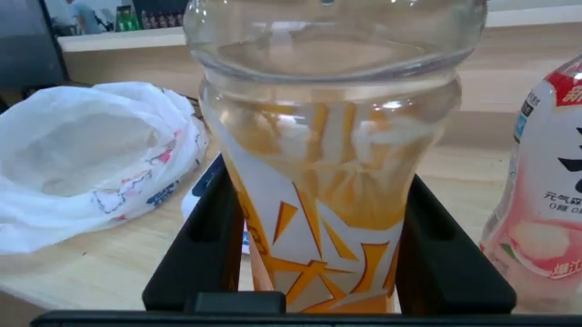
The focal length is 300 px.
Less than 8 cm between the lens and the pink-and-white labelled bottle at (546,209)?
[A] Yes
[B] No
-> [B] No
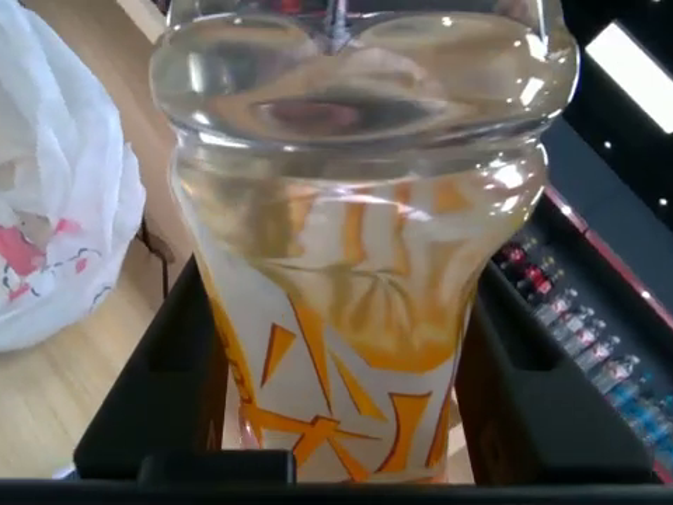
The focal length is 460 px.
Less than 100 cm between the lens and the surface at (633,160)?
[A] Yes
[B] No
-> [B] No
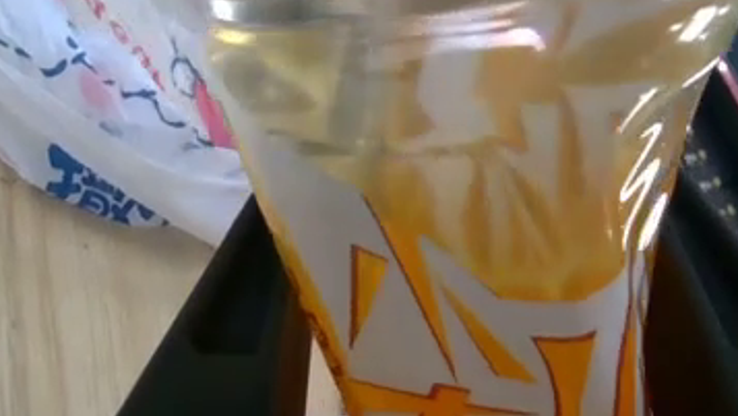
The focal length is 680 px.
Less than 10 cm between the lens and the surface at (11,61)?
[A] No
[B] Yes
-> [A] No
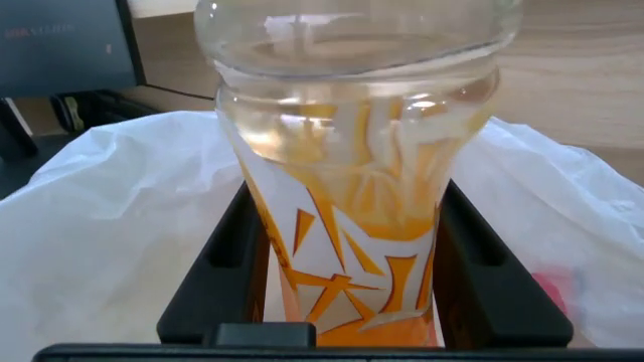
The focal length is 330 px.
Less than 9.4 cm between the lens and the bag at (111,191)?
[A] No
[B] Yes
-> [A] No
